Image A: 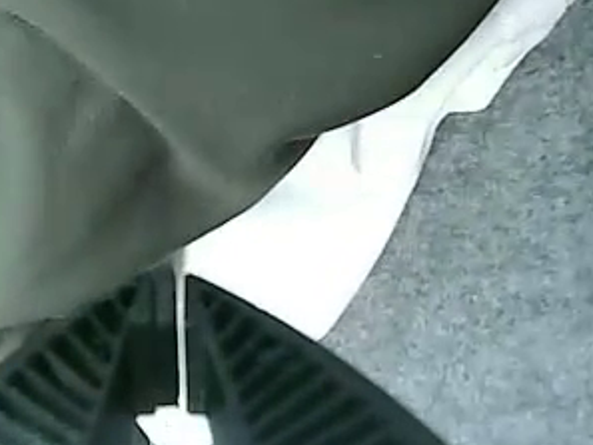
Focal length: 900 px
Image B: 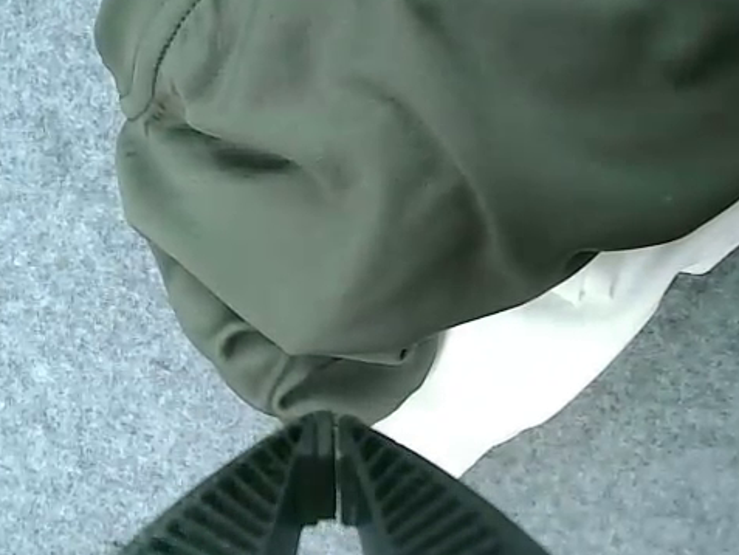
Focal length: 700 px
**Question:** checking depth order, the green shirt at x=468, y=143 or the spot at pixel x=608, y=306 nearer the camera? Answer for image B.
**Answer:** The closer one is the green shirt at x=468, y=143.

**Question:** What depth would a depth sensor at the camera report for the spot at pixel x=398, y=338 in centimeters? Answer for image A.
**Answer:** Estimated at 26.1 centimeters.

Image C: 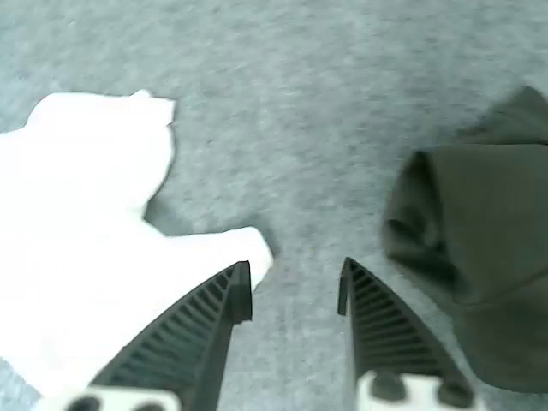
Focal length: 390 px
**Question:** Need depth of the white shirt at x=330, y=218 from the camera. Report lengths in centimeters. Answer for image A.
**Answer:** 22.0 centimeters from the camera.

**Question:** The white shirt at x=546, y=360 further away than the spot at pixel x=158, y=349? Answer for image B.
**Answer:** no

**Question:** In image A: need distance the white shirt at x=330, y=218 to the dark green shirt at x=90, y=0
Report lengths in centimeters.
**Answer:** approx 7.9 centimeters

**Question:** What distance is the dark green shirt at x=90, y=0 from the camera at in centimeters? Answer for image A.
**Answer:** Around 17.5 centimeters.

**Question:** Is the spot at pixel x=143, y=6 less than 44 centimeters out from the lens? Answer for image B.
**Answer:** yes

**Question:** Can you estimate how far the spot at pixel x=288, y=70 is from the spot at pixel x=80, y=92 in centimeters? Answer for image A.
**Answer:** Just about 4.3 centimeters.

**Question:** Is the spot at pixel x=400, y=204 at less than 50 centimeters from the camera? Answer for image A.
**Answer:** yes

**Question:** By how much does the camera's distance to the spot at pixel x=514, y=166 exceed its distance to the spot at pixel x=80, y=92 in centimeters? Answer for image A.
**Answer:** The spot at pixel x=514, y=166 is farther by 6.7 centimeters.

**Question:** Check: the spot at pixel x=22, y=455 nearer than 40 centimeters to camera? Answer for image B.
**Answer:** yes

